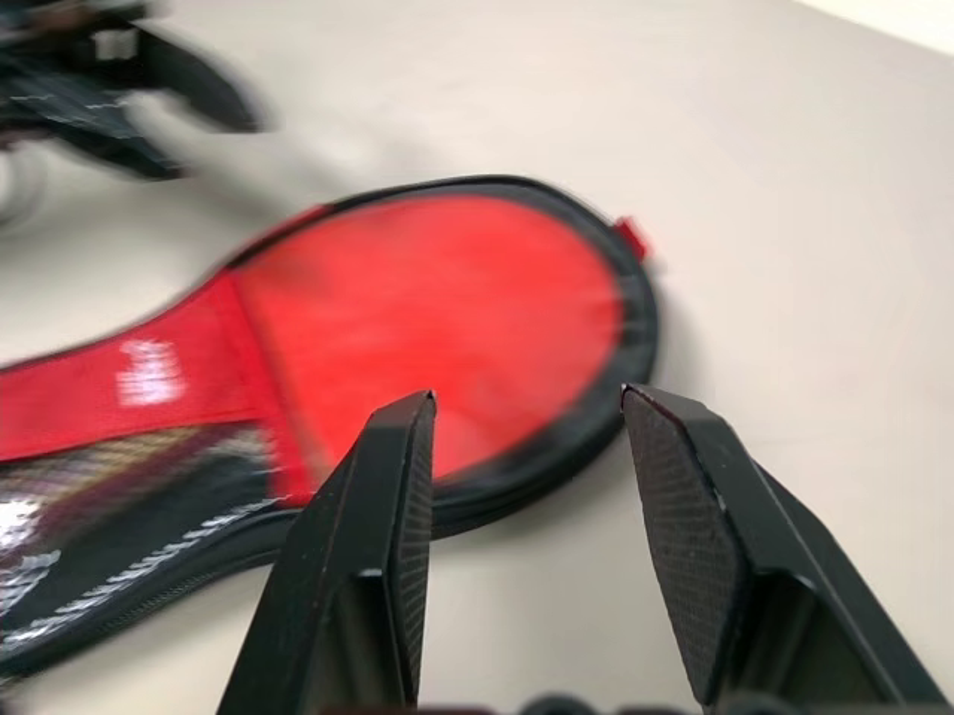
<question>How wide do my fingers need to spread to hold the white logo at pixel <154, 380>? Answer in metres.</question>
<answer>About 0.02 m across.</answer>
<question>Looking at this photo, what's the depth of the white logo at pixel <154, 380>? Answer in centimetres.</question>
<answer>About 21 cm from the camera.</answer>
